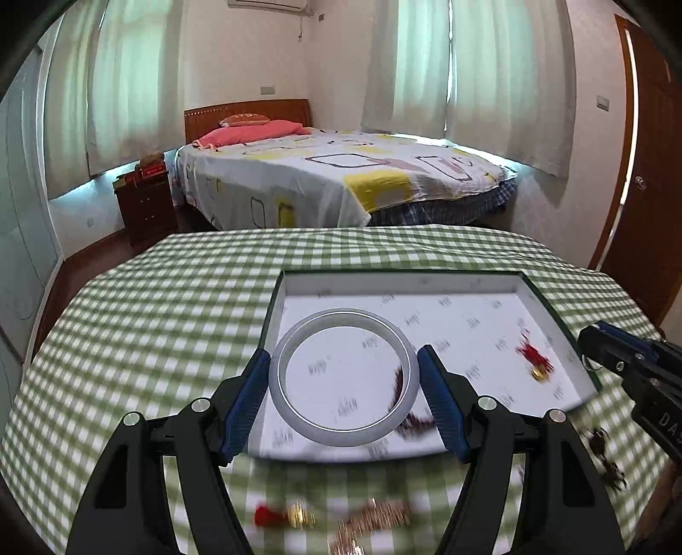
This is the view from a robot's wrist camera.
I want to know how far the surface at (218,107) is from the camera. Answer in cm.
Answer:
Somewhere near 176.6 centimeters.
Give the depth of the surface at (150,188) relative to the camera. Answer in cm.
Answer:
Approximately 145.3 centimeters.
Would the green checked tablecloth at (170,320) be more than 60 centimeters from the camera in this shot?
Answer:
No.
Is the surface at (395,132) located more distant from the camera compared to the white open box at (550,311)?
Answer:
Yes.
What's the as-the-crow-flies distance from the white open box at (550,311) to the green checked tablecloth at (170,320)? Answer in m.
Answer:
Roughly 0.475 meters in a straight line.
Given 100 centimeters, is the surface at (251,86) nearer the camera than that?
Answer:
No.
